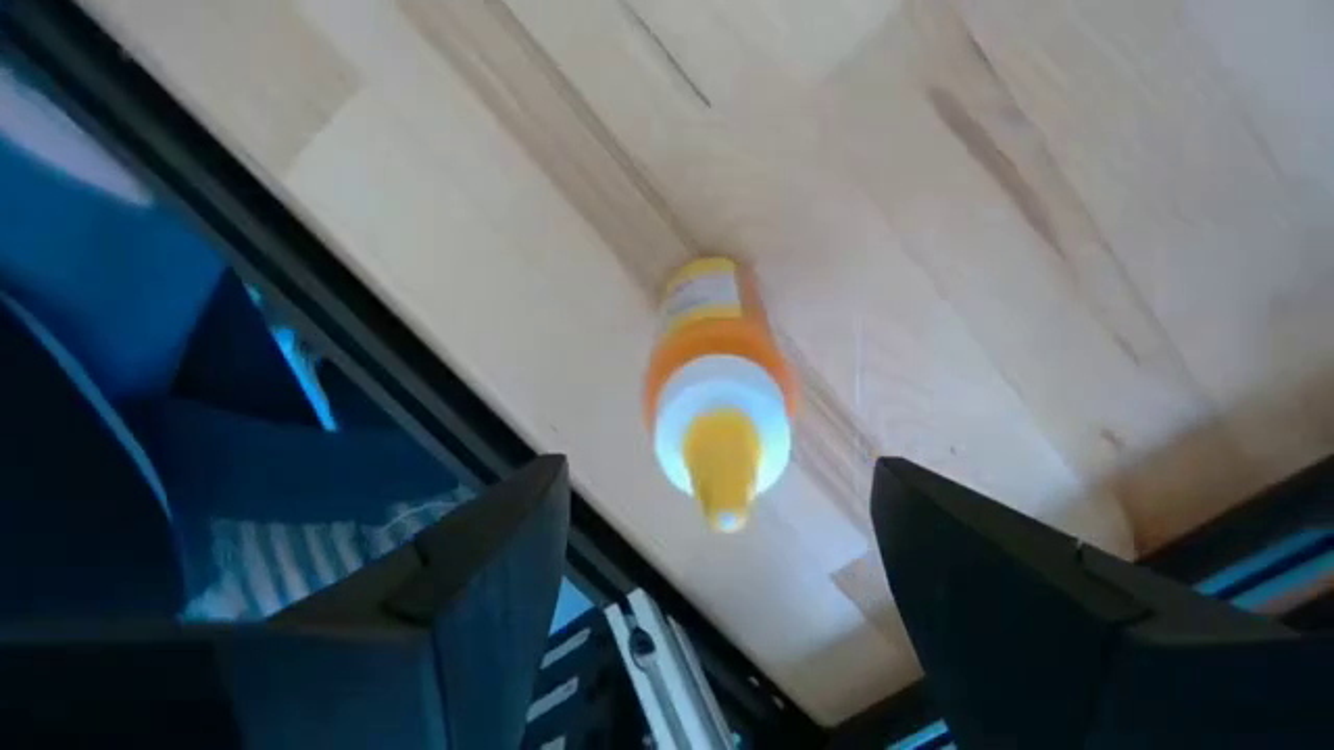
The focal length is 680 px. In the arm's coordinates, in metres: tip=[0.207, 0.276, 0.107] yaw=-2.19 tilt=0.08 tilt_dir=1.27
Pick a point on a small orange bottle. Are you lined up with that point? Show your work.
Small orange bottle: at (711, 401)
Spot straight below the gripper: (727, 415)
Offset right in the image ≈ -0.003 m
Offset up in the image ≈ 0.001 m
Image right, in the arm's axes = (cos(yaw), sin(yaw)) = (cos(-2.19), sin(-2.19)) = (-0.580, -0.814)
Image up, in the arm's axes = (-sin(yaw), cos(yaw)) = (0.814, -0.580)
Move = offset right × image right + offset up × image up = -0.003 × (-0.580, -0.814) + 0.001 × (0.814, -0.580) = (0.003, 0.002) m
New position = tip + move = (0.207, 0.276) + (0.003, 0.002) = (0.210, 0.278) m
Distance to move = √(0.003² + 0.002²) = 0.004 m
Lined up (within 0.02 m)? 0.004 < 0.02, so yes
